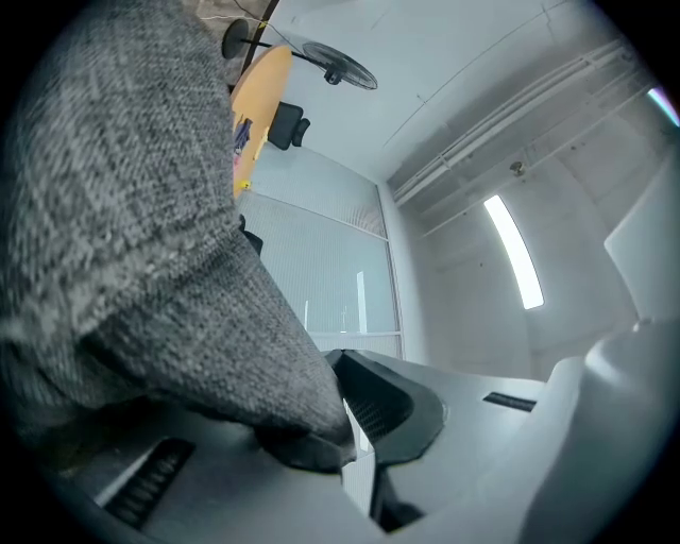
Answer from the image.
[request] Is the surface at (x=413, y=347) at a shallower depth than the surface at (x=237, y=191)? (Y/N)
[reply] N
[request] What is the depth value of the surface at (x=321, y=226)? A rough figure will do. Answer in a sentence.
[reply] The range from the camera to the surface at (x=321, y=226) is 1.4 metres.
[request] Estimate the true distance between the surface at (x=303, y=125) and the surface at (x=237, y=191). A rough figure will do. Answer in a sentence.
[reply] The distance from the surface at (x=303, y=125) to the surface at (x=237, y=191) is 1.2 metres.
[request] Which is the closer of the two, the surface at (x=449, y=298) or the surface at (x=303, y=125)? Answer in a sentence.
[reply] Checking the surface at (x=449, y=298) against the surface at (x=303, y=125), the one with less depth is the surface at (x=303, y=125).
